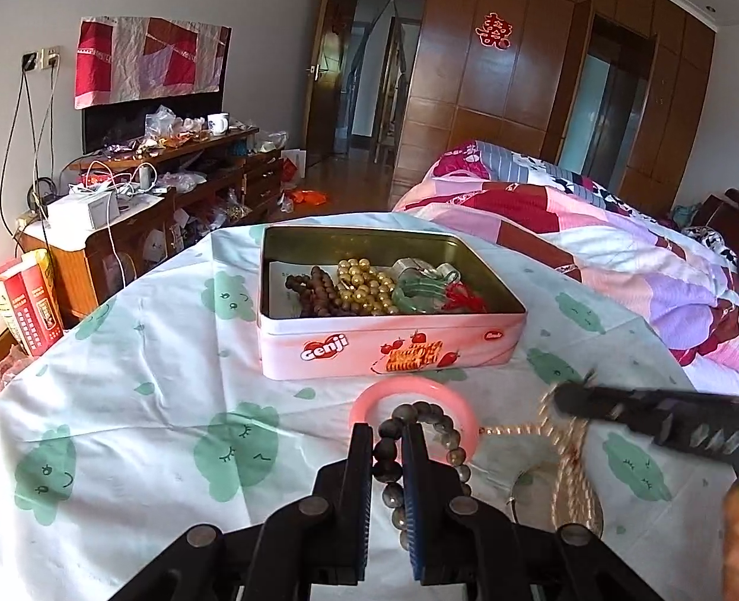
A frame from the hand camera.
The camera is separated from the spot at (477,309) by 29.4 cm.
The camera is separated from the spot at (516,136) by 264.0 cm.
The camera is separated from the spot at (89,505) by 11.6 cm.
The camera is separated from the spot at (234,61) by 170.5 cm.
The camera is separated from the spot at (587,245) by 70.3 cm.
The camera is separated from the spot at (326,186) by 277.0 cm.
